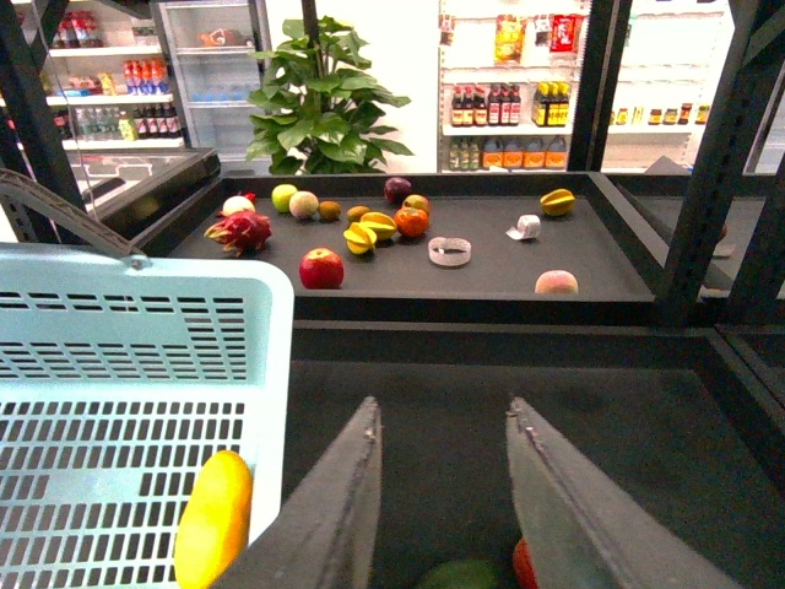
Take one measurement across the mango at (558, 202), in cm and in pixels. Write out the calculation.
Actual span ≈ 9.0 cm
Endpoints: (543, 210), (573, 195)
Apparent span = √((573 - 543)² + (210 - 195)²) = 34 px
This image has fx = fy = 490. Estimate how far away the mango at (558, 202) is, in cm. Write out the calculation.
Distance from the camera = focal length · actual span / apparent span = 490 · 9.0 / 34 = 129.7 cm
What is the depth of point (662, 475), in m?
0.618
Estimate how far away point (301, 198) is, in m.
1.385
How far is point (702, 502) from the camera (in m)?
0.583
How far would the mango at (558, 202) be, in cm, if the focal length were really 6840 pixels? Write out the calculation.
Distance from the camera = focal length · actual span / apparent span = 6840 · 9.0 / 34 = 1810.6 cm
